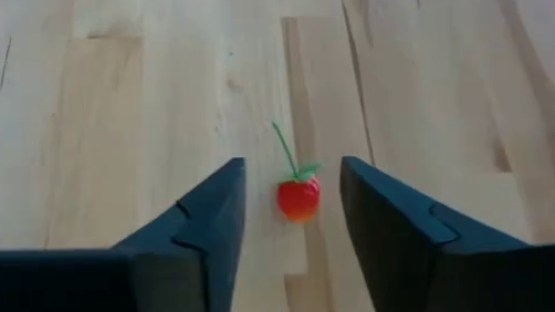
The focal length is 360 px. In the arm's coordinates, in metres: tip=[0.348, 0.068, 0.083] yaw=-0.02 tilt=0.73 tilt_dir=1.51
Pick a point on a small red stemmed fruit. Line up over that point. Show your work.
Small red stemmed fruit: at (297, 198)
Going straight down, the gripper lands at: (279, 209)
Gap right in the image ≈ 0.009 m
Gap up in the image ≈ 0.005 m
Image right, in the arm's axes = (cos(yaw), sin(yaw)) = (cos(-0.02), sin(-0.02)) = (1.000, -0.020)
Image up, in the arm's axes = (-sin(yaw), cos(yaw)) = (0.020, 1.000)
Move = gap right × image right + gap up × image up = 0.009 × (1.000, -0.020) + 0.005 × (0.020, 1.000) = (0.009, 0.005) m
Goal = tip + move = (0.348, 0.068) + (0.009, 0.005) = (0.357, 0.073) m
Length of the move = √(0.009² + 0.005²) = 0.010 m
Lined up before the move (within 0.02 m)? 0.010 < 0.02, so yes
